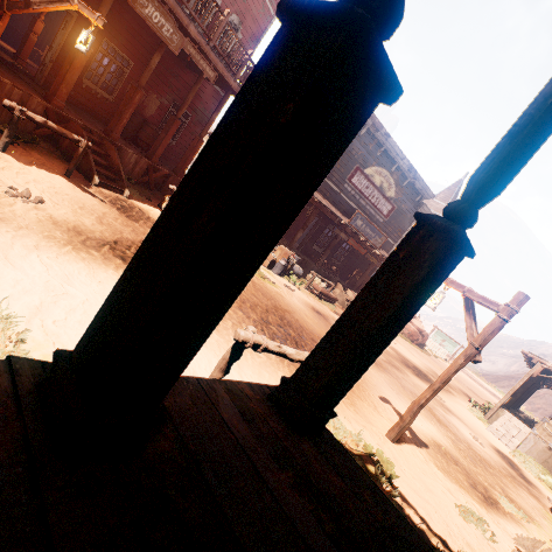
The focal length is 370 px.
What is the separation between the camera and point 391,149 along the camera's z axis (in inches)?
858

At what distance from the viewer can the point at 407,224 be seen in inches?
1031

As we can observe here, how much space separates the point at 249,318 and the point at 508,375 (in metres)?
68.6

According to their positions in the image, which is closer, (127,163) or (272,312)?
(272,312)

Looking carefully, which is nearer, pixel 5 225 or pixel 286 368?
pixel 5 225

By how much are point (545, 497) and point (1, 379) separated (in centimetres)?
1500

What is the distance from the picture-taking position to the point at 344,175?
2125cm

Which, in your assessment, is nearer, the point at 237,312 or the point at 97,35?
the point at 237,312

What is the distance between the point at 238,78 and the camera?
13217 mm

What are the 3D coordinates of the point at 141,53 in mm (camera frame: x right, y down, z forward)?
(-4794, -7866, 13083)

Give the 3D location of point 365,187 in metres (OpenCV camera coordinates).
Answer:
(5.15, -5.15, 22.52)

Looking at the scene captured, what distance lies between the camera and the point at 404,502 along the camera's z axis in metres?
5.11

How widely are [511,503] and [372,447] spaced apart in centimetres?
528

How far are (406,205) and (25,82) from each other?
21728 millimetres

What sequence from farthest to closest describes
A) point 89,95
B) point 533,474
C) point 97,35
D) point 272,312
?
1. point 533,474
2. point 89,95
3. point 97,35
4. point 272,312

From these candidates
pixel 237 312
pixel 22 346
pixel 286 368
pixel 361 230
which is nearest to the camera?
pixel 22 346

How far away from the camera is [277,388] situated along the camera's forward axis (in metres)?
2.70

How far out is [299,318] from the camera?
1123 cm

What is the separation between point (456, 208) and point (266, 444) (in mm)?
1846

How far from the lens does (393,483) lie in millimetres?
5424

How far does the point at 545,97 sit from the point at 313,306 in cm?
1265

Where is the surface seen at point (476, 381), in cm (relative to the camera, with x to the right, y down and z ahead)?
(2344, 1249, 4584)

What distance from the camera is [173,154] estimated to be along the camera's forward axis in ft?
57.2
